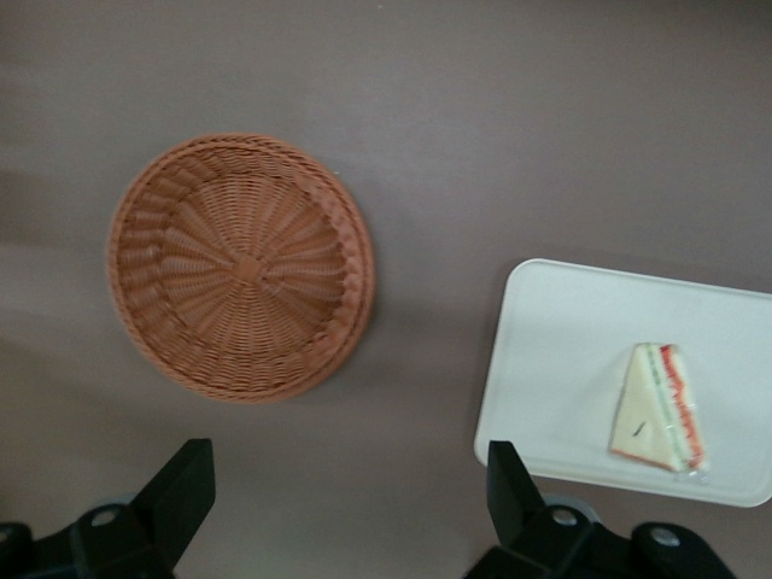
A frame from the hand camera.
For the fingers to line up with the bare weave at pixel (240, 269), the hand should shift 157 mm to the left.
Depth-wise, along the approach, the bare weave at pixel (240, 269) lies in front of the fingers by 385 mm.
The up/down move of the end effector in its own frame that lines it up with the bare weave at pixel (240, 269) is 19 mm up.
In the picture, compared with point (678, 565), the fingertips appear higher.
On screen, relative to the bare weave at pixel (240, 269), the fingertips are lower.
